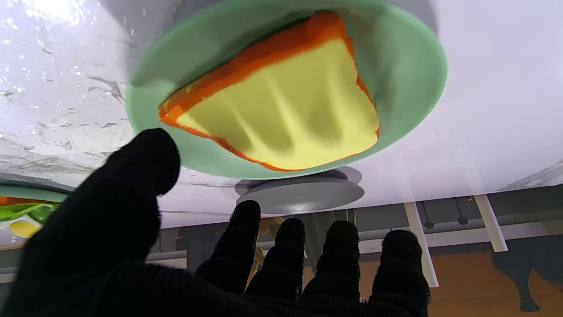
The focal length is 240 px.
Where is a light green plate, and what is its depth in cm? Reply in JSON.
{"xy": [399, 53], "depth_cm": 10.9}
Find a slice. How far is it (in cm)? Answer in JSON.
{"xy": [282, 107], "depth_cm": 13.5}
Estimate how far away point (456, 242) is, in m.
0.49
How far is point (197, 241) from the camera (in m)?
0.61
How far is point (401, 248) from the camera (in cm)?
11.4
